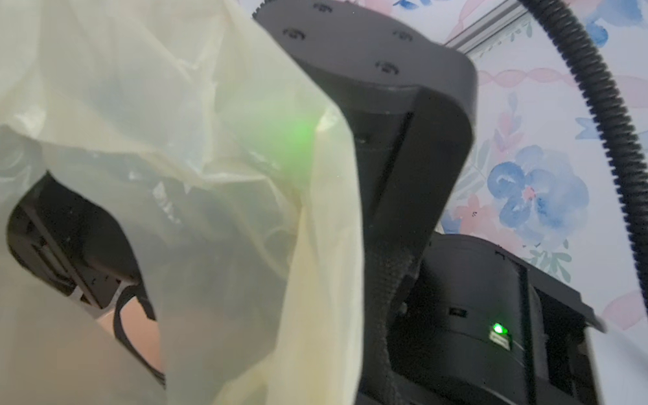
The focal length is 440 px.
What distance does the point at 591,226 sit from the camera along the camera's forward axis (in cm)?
71.5

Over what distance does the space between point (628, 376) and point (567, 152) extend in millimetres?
658

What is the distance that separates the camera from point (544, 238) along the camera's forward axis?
2.477 feet

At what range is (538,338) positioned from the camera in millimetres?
153

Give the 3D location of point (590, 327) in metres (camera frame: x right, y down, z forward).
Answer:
(0.091, 0.040, 0.168)

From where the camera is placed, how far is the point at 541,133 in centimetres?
76.2

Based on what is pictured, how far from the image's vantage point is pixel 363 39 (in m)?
0.104

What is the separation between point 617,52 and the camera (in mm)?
701

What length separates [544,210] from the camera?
2.481 feet

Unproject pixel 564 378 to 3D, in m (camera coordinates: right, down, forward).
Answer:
(0.074, 0.051, 0.152)

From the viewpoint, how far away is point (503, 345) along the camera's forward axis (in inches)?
5.74

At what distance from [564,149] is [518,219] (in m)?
0.127

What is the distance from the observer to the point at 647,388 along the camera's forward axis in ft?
0.522

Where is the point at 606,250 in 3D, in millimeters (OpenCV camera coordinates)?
(411, 62, 703)

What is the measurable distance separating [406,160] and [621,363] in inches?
4.46
